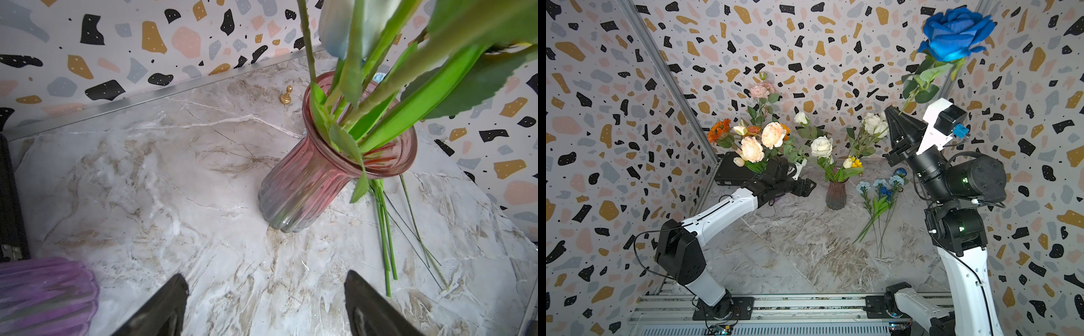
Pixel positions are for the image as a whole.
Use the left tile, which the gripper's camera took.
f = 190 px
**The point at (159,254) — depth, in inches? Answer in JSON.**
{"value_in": 10.6}

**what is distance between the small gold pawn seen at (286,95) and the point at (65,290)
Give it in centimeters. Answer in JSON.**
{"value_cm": 45.4}

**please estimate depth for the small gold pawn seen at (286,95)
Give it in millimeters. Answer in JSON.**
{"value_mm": 431}

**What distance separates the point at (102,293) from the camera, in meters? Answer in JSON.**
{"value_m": 0.239}

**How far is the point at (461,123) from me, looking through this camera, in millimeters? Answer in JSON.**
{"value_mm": 478}

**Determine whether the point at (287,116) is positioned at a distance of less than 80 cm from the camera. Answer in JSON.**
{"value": true}

